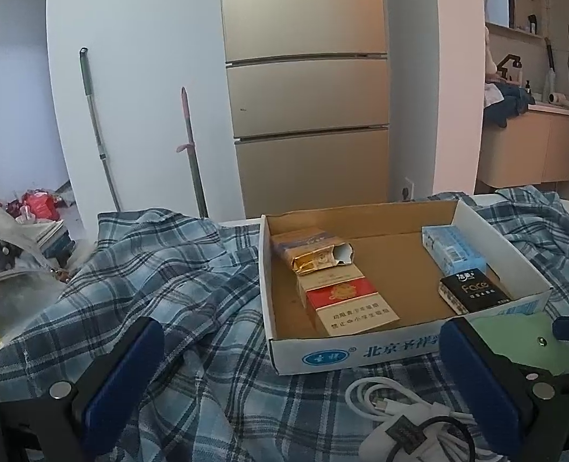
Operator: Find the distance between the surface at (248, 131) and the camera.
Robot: 1.019 m
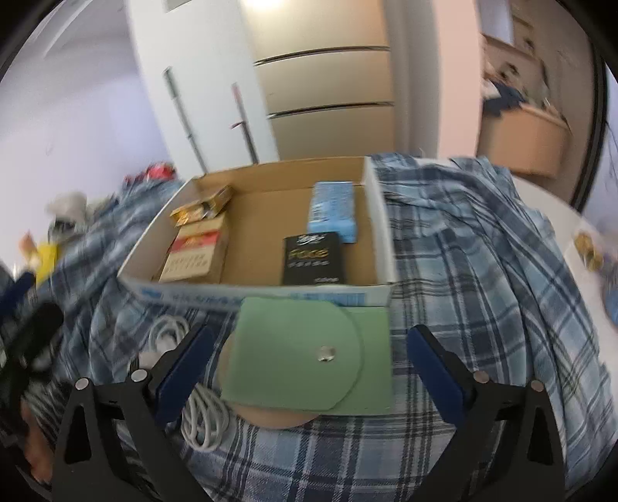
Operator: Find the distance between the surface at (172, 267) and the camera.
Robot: 0.195 m
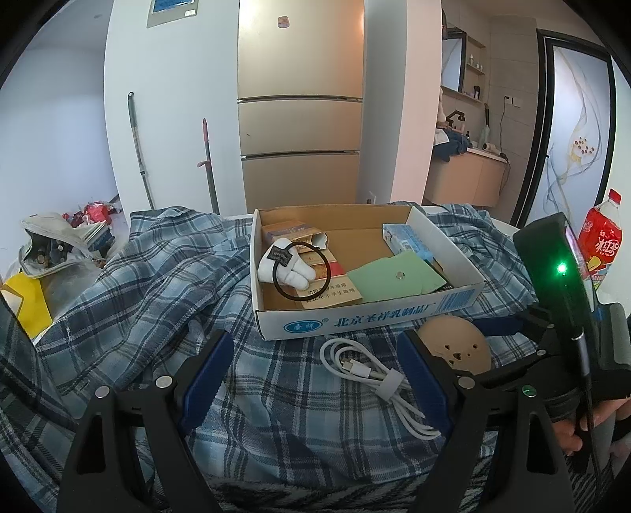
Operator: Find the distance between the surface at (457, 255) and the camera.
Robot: 0.265 m
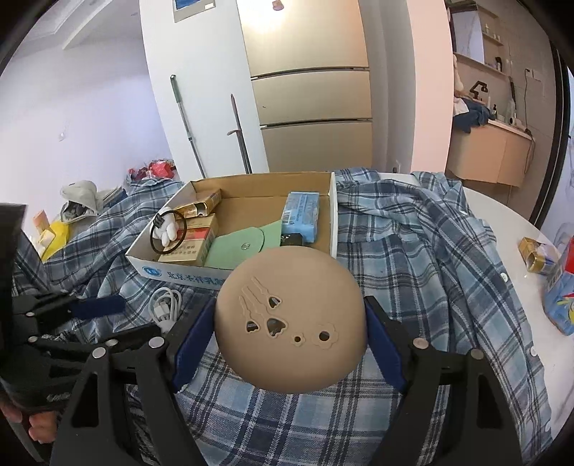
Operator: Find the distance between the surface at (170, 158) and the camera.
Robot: 3.015 m
